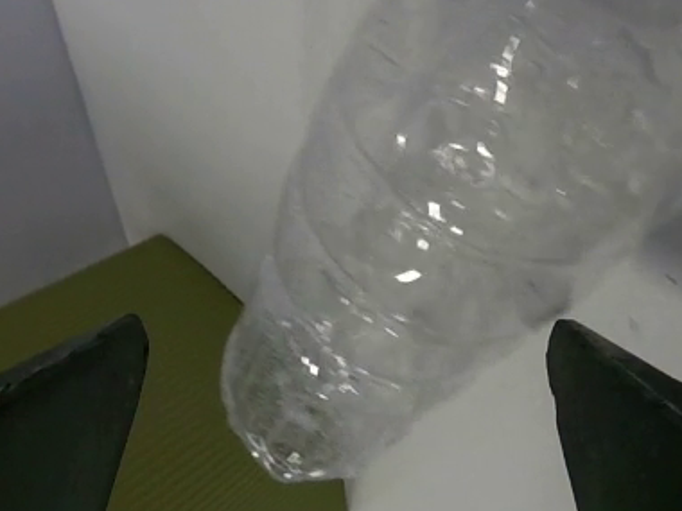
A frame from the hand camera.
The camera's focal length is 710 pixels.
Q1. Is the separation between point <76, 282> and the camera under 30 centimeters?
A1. No

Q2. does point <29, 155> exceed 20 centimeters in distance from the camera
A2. Yes

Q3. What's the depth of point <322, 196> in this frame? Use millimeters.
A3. Point <322, 196> sits about 186 millimeters away.

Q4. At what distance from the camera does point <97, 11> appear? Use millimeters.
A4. Maybe 348 millimeters.

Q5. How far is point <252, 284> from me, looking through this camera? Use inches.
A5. Around 14.5 inches.

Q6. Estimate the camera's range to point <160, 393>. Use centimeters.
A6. Its depth is about 35.5 centimeters.

